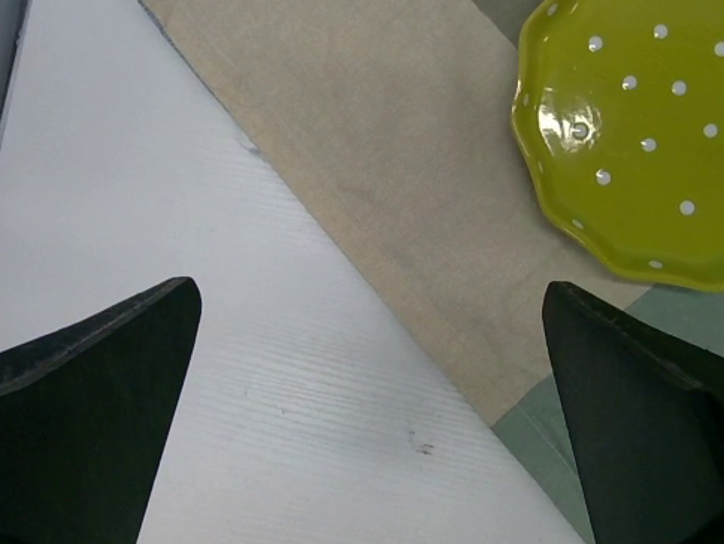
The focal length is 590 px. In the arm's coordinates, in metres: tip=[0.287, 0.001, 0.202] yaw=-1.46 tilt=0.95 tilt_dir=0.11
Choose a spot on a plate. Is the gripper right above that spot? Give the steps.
Plate: at (694, 59)
Going straight down, the gripper lands at: (385, 276)
Offset right in the image ~ 0.175 m
Offset up in the image ~ 0.122 m
Image right, in the arm's axes = (cos(yaw), sin(yaw)) = (cos(-1.46), sin(-1.46)) = (0.111, -0.994)
Image up, in the arm's axes = (-sin(yaw), cos(yaw)) = (0.994, 0.111)
Move = offset right * image right + offset up * image up = 0.175 * (0.111, -0.994) + 0.122 * (0.994, 0.111) = (0.141, -0.160) m
New position = tip + move = (0.287, 0.001) + (0.141, -0.160) = (0.428, -0.159) m
Distance to move = sqrt(0.141**2 + (-0.160)**2) = 0.213 m
Lined up (within 0.02 m)? 0.213 >= 0.02, so no
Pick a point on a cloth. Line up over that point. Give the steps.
Cloth: at (350, 9)
Going straight down, the gripper lands at: (385, 276)
Offset right in the image ~ -0.021 m
Offset up in the image ~ 0.154 m
Image right, in the arm's axes = (cos(yaw), sin(yaw)) = (cos(-1.46), sin(-1.46)) = (0.111, -0.994)
Image up, in the arm's axes = (-sin(yaw), cos(yaw)) = (0.994, 0.111)
Move = offset right * image right + offset up * image up = -0.021 * (0.111, -0.994) + 0.154 * (0.994, 0.111) = (0.151, 0.038) m
New position = tip + move = (0.287, 0.001) + (0.151, 0.038) = (0.438, 0.039) m
Distance to move = sqrt(0.151**2 + 0.038**2) = 0.156 m
Lined up before the move (within 0.02 m)? 0.156 >= 0.02, so no
